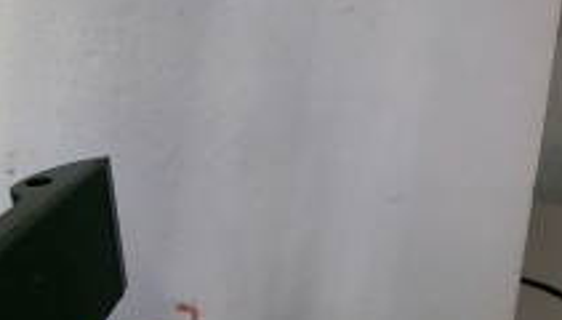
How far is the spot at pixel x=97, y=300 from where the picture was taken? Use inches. Roughly 3.7in from the viewpoint.
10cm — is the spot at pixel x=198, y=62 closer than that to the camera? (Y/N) N
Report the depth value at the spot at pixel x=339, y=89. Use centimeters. 24.2cm.
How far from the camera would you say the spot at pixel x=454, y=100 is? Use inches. Approximately 9.5in.
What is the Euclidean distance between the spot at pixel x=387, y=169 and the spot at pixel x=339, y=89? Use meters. It comes to 0.040m.
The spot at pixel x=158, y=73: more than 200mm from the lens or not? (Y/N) Y
